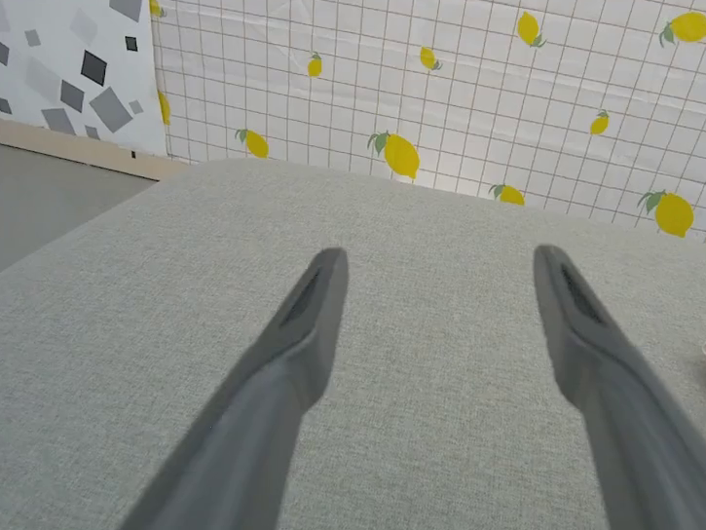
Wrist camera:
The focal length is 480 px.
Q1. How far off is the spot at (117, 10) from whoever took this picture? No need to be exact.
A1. Roughly 42in.

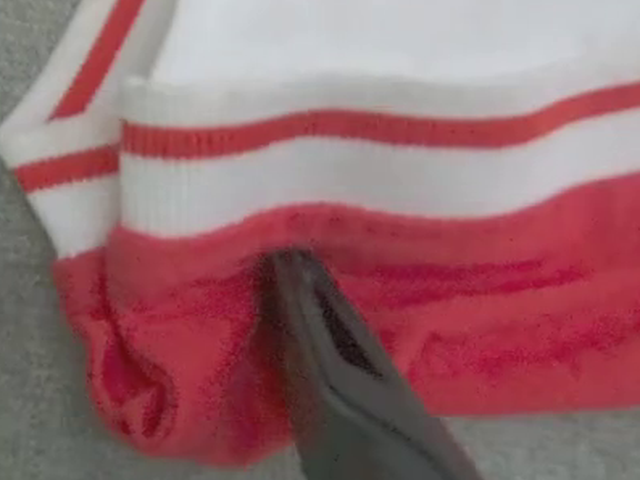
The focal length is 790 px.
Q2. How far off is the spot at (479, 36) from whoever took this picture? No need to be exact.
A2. Roughly 5in.

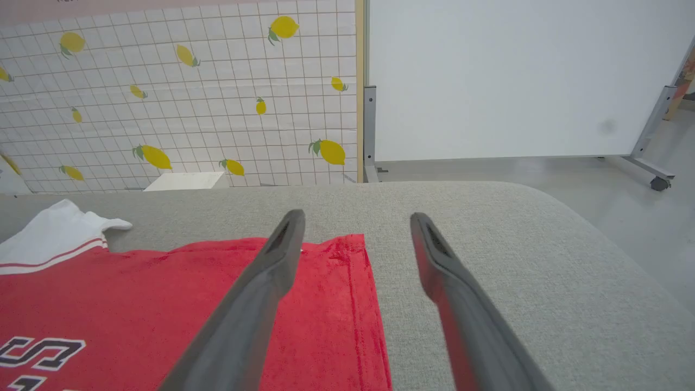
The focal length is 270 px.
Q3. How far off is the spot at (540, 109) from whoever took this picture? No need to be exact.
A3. Roughly 39in.

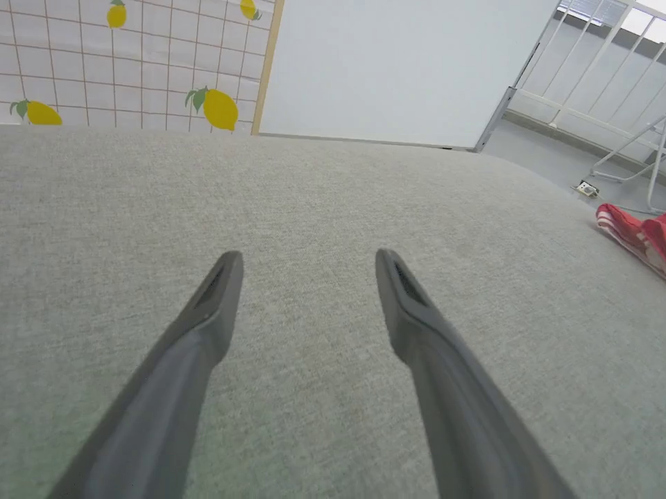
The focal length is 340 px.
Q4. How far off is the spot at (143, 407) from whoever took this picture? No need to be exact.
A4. Roughly 2in.

